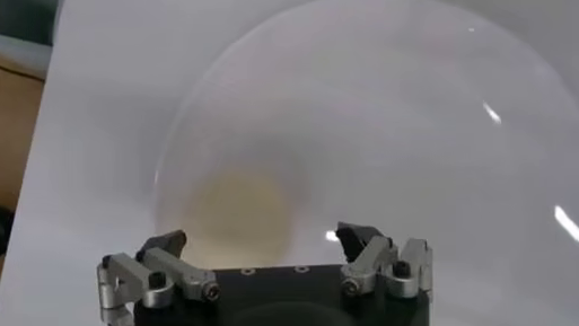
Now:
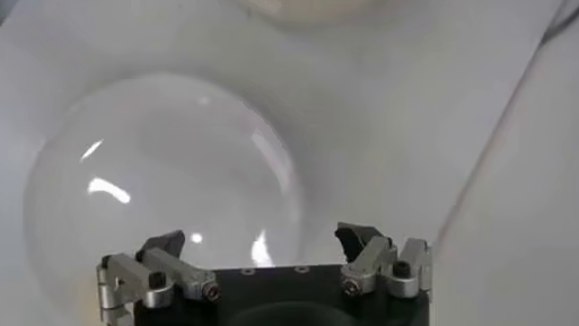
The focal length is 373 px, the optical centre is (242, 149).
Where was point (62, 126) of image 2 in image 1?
[184, 137]
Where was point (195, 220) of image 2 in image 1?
[413, 219]
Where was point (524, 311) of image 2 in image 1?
out of view
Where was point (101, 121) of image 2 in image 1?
[233, 112]
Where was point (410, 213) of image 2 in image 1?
out of view
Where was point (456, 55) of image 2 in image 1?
out of view
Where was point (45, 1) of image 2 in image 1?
out of view
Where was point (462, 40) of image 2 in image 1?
out of view
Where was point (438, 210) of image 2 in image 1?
out of view
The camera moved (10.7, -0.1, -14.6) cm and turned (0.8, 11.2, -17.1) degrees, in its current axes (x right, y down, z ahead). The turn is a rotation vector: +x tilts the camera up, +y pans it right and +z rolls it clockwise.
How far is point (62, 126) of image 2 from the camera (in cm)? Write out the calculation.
In image 1: (184, 137)
Lens distortion: small
With the camera's turn undone = (184, 137) rotated by (-0.8, -11.2, 17.1) degrees = (113, 113)
Shift in x = 113 − 62 = 51 px
Pixels from centre = 113 − 242 = -129 px
Depth = (focal length × move right − pixels from centre × move ahead) ÷ shift = (373 × 10.7 − (-129) × (-14.6)) ÷ 51 = (3991.1 − 1883.4) ÷ 51 = 2107.7 ÷ 51 = 41.3 cm
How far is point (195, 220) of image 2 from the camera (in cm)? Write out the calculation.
In image 1: (413, 219)
Lens distortion: small
With the camera's turn undone = (413, 219) rotated by (-0.8, -11.2, 17.1) degrees = (306, 254)
Shift in x = 306 − 195 = 111 px
Pixels from centre = 306 − 242 = 64 px
Depth = (focal length × move right − pixels from centre × move ahead) ÷ shift = (373 × 10.7 − 64 × (-14.6)) ÷ 111 = (3991.1 − (-934.4)) ÷ 111 = 4925.5 ÷ 111 = 44.4 cm
